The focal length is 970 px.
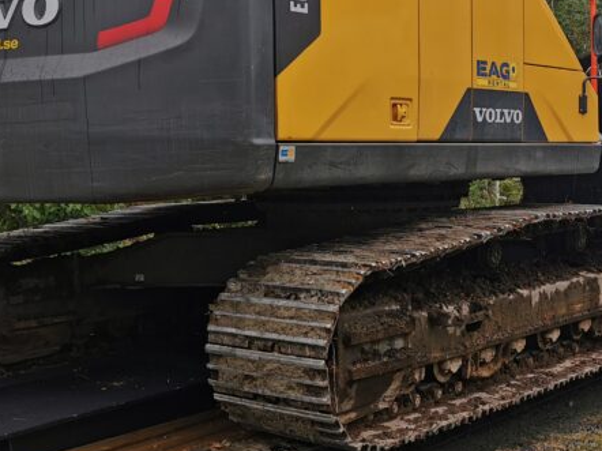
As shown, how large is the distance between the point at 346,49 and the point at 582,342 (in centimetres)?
310

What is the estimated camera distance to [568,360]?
6.13m

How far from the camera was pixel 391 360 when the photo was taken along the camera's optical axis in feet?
15.2

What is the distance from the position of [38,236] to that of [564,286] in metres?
3.18

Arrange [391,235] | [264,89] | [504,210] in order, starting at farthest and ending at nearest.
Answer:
[504,210]
[391,235]
[264,89]

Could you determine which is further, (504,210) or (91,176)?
(504,210)

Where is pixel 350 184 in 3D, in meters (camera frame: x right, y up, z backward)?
(0.24, 0.20, -4.74)

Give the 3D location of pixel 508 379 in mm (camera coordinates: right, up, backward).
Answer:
(1198, -886, -5600)

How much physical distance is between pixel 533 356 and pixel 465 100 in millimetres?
1753

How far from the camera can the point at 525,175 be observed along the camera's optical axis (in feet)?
19.0

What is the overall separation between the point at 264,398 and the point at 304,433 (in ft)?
0.79

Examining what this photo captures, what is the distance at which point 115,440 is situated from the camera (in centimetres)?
465

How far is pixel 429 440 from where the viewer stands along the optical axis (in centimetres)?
550

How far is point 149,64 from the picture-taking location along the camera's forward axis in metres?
3.94

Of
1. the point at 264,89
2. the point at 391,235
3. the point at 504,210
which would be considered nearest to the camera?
the point at 264,89

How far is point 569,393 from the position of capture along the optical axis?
22.0 ft

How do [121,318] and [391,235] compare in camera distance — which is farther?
[121,318]

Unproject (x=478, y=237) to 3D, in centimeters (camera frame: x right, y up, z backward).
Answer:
(90, -6, -491)

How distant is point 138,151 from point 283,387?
1.16 metres

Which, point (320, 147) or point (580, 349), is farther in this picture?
point (580, 349)

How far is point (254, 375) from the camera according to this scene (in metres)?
4.20

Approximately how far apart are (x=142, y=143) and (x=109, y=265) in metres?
1.92

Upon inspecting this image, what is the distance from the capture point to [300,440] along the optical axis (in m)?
4.49
